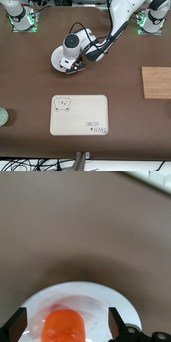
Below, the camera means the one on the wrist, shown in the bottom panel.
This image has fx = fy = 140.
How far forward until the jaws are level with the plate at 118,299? roughly 2.6 in
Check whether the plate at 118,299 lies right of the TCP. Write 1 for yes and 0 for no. 1
